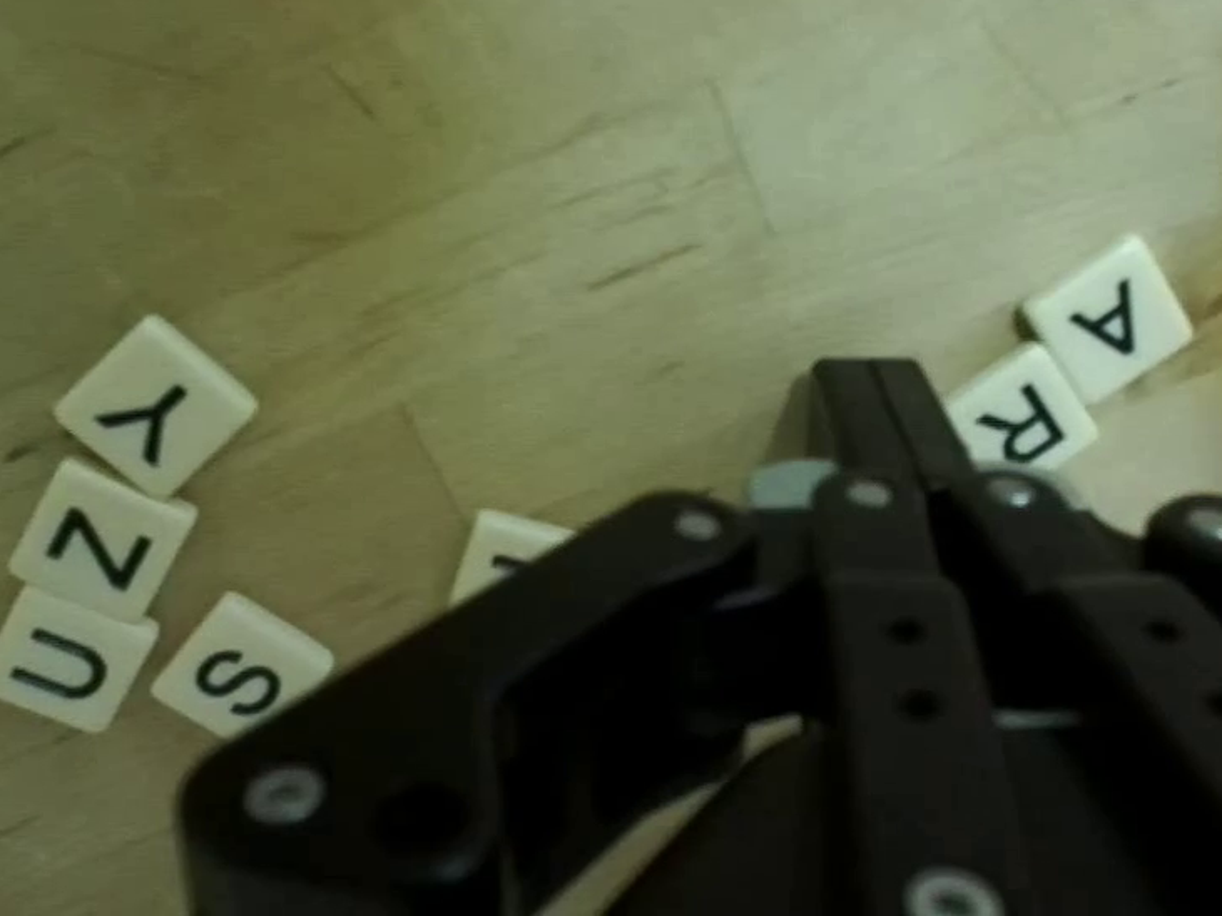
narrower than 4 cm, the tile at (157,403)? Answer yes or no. Yes
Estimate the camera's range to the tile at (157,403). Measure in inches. 6.3
